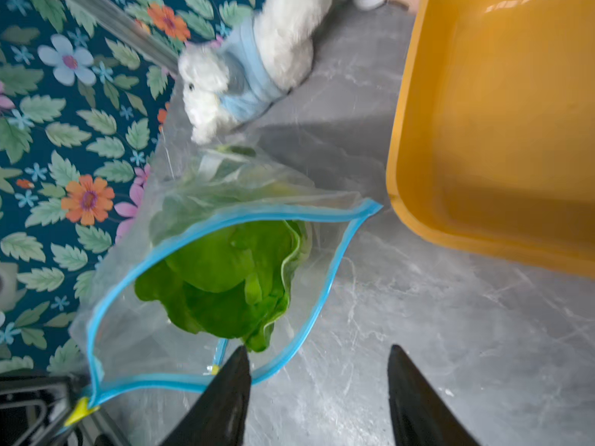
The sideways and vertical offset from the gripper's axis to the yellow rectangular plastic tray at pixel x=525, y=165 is 17.1 centimeters right and 2.9 centimeters up.
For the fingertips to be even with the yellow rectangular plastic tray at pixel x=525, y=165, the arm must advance 13.9 centimeters.
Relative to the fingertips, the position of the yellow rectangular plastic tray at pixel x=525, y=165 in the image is higher.
